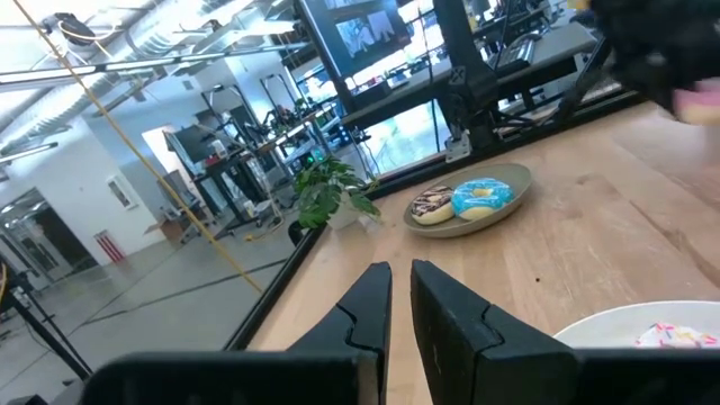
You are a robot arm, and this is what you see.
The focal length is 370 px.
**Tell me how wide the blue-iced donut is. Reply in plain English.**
Probably around 78 mm.

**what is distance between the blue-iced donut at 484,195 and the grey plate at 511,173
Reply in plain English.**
The distance is about 105 mm.

